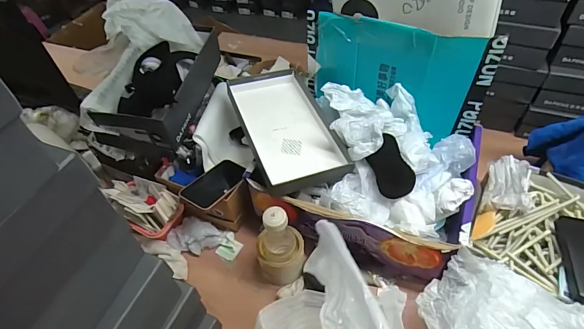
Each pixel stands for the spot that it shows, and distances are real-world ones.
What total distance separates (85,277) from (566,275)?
0.71 m

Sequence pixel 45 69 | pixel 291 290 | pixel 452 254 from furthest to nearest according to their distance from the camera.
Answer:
1. pixel 45 69
2. pixel 291 290
3. pixel 452 254

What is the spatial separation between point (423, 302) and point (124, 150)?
0.65m

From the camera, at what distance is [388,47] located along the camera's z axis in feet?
2.16

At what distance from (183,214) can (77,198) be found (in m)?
0.50

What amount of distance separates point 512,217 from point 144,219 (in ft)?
2.42

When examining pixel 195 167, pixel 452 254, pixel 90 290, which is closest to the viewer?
pixel 90 290

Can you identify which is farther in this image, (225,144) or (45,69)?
(45,69)

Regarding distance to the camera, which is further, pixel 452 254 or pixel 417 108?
pixel 417 108

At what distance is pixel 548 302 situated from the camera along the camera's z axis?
1.647 feet

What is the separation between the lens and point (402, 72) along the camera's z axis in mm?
678

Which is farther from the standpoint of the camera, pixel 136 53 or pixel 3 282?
pixel 136 53

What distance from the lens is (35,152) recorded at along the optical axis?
0.806ft

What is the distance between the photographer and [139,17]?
760mm

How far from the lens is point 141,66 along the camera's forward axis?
2.527ft

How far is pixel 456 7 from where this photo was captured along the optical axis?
1.836 ft

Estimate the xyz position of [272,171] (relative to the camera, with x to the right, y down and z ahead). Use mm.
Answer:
(-34, 12, 625)

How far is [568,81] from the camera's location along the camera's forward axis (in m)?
0.77

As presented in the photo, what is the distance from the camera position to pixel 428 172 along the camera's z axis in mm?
661

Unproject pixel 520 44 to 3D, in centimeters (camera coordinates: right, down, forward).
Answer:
(48.5, -25.4, 74.5)

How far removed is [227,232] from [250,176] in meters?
0.17

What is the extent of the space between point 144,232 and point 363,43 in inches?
23.10

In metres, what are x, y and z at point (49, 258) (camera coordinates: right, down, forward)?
(-0.196, 0.076, 0.284)
